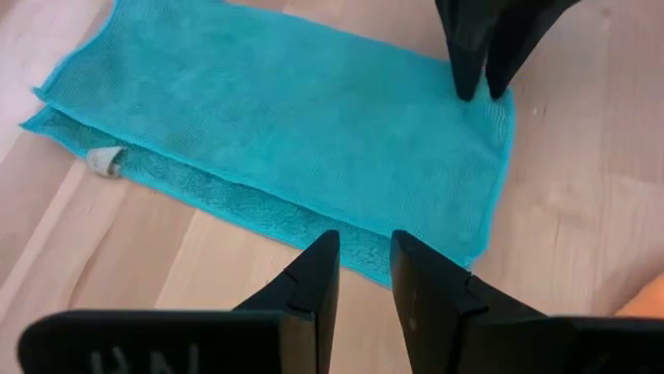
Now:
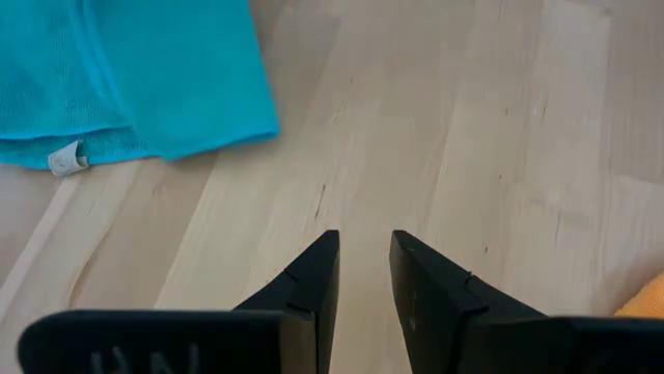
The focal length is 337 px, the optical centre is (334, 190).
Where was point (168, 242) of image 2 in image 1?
[168, 242]
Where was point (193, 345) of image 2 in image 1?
on the gripper
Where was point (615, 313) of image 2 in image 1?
[616, 313]
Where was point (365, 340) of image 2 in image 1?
[365, 340]
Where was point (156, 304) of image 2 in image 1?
[156, 305]
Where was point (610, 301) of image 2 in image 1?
[611, 302]
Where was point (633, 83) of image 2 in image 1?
[633, 84]
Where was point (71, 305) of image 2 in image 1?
[71, 305]
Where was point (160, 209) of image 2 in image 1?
[160, 209]
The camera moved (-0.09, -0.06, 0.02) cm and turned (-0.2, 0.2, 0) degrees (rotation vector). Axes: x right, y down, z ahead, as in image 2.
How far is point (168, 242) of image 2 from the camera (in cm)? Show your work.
Match in image 1: (168, 242)
Lens distortion: small
Corrected for the turn = (168, 242) rotated by (0.2, -0.2, 0) degrees = (167, 241)
Parallax in x = 167 - 168 = -1 px, too small to triangulate
Depth by eye ≈ 20.4 cm
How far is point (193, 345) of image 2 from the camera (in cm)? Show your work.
Match in image 1: it moves with the camera, so can't triangulate
Depth by eye ≈ 3.5 cm
